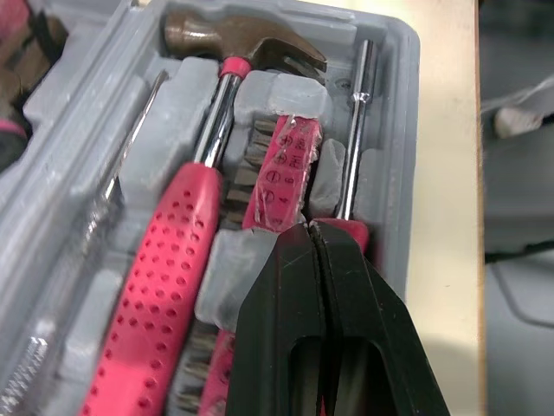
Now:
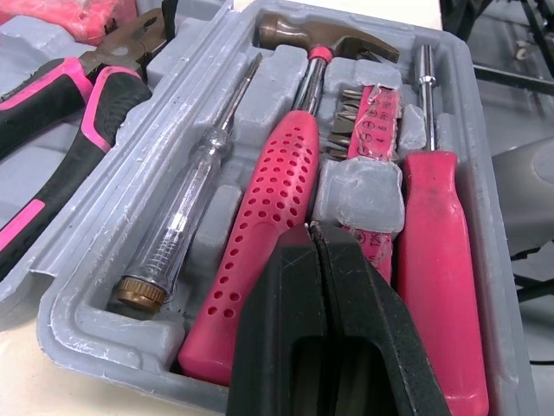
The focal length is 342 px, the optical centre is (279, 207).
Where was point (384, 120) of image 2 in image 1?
[294, 169]
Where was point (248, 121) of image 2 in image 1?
[132, 183]
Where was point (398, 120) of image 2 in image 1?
[313, 164]
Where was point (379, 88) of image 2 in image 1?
[294, 120]
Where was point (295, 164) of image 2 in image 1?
[178, 247]
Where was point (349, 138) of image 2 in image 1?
[249, 196]
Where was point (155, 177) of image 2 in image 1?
[18, 276]
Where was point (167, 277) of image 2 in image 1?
[30, 398]
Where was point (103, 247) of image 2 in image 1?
out of view
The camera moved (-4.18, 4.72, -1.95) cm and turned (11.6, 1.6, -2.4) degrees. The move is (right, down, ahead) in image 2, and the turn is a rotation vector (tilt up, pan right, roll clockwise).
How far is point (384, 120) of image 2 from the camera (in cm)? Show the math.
Match in image 1: (294, 169)
Lens distortion: small
Corrected for the turn = (294, 169) rotated by (-11.6, -1.6, 2.4) degrees = (285, 239)
Disparity in y = 239 - 120 = 119 px
Pixels from centre = 239 - 207 = 32 px
Depth = (focal length * move down - pixels from centre * move ahead) / disparity = (342 * 4.72 - 32 * (-1.95)) / 119 = (1614.24 - (-62.4)) / 119 = 1676.64 / 119 = 14.1 cm
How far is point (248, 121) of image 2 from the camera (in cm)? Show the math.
Match in image 1: (132, 183)
Lens distortion: small
Corrected for the turn = (132, 183) rotated by (-11.6, -1.6, 2.4) degrees = (120, 246)
Disparity in x = 120 - 248 = -128 px
Pixels from centre = 120 - 279 = -159 px
Depth = (focal length * move right - pixels from centre * move ahead) / disparity = (342 * (-4.18) - (-159) * (-1.95)) / (-128) = (-1429.56 - 310.05) / (-128) = -1739.61 / (-128) = 13.6 cm
